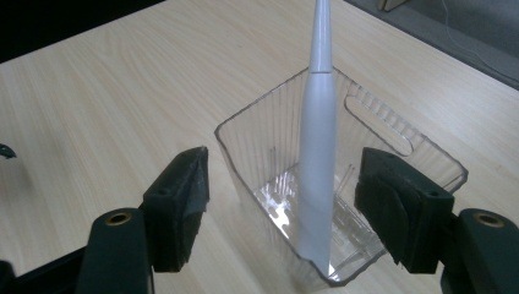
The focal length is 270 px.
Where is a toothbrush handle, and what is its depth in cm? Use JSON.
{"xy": [317, 152], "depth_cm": 16.6}
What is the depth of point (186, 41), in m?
0.384
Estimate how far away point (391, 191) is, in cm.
8.0
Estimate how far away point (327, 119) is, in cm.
16.3
